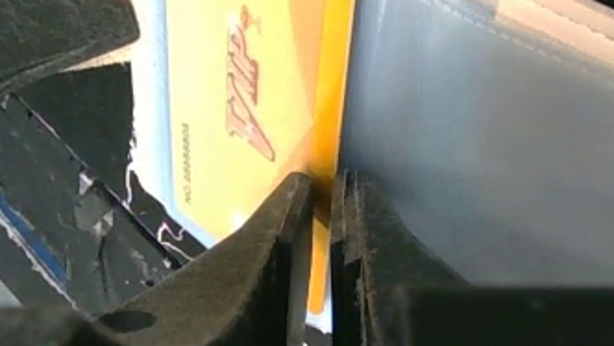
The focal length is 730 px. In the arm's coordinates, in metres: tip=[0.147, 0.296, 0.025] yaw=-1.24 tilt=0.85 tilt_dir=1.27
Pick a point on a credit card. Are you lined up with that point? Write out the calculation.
Credit card: at (241, 95)
Going straight down, the gripper lands at: (327, 180)
Error right in the picture ≈ -0.026 m
Error up in the picture ≈ 0.012 m
Picture right, in the arm's axes = (cos(yaw), sin(yaw)) = (cos(-1.24), sin(-1.24)) = (0.325, -0.946)
Picture up, in the arm's axes = (-sin(yaw), cos(yaw)) = (0.946, 0.325)
Move = error right × picture right + error up × picture up = -0.026 × (0.325, -0.946) + 0.012 × (0.946, 0.325) = (0.003, 0.028) m
New position = tip + move = (0.147, 0.296) + (0.003, 0.028) = (0.150, 0.324) m
Length of the move = √(0.003² + 0.028²) = 0.028 m
Lined up (within 0.02 m)? 0.028 ≥ 0.02, so no
